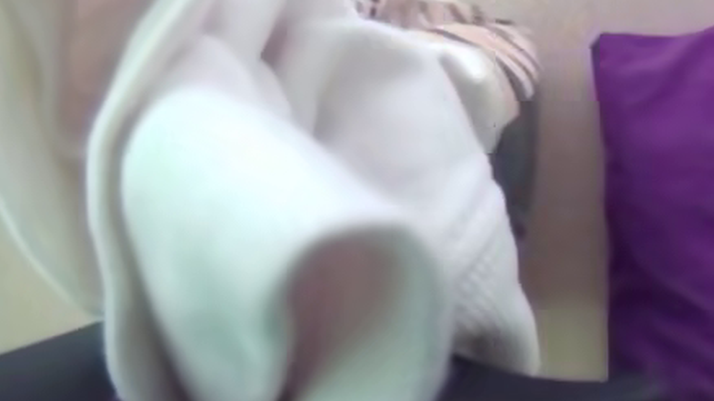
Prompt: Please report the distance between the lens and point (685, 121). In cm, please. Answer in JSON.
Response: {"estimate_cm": 22.9}

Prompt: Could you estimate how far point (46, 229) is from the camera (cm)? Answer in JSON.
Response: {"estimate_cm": 7.8}

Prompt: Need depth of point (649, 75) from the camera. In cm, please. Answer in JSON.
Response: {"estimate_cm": 24.6}

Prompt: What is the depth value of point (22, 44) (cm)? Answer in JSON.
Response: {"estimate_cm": 7.2}

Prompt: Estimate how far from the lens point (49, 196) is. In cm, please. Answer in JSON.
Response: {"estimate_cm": 7.7}

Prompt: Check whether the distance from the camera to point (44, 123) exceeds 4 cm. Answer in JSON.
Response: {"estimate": true}

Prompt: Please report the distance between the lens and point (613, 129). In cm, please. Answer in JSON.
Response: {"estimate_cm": 25.6}

